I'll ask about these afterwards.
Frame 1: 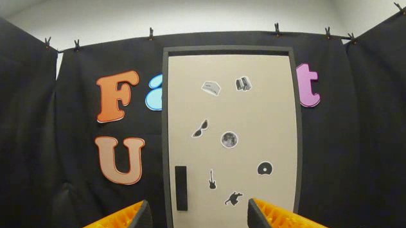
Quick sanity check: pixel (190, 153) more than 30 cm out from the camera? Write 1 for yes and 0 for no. 1
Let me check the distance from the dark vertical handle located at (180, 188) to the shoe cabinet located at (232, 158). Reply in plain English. I'd say 15.7 cm.
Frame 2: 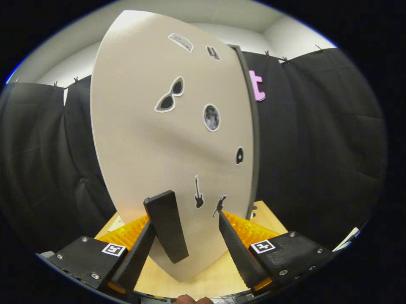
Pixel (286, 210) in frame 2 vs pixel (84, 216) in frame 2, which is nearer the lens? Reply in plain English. Pixel (84, 216) in frame 2, by the look of it.
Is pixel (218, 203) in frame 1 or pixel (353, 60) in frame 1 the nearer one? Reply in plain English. Pixel (218, 203) in frame 1 is the nearer one.
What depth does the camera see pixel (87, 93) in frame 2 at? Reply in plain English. Roughly 67.2 cm.
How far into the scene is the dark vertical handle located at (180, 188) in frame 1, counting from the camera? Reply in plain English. 50.0 cm or so.
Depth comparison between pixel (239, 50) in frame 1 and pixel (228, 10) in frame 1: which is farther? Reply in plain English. That's pixel (228, 10) in frame 1.
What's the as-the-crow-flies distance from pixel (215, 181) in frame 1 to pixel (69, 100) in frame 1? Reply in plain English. 117.8 cm or so.
